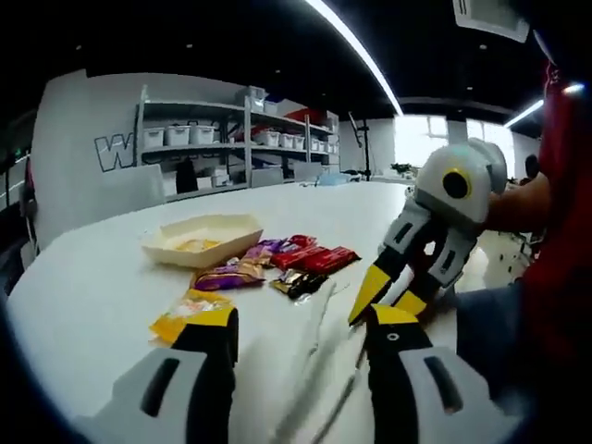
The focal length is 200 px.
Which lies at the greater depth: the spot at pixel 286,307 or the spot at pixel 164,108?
spot at pixel 164,108
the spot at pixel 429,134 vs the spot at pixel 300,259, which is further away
spot at pixel 429,134
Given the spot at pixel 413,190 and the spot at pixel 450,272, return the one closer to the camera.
spot at pixel 450,272
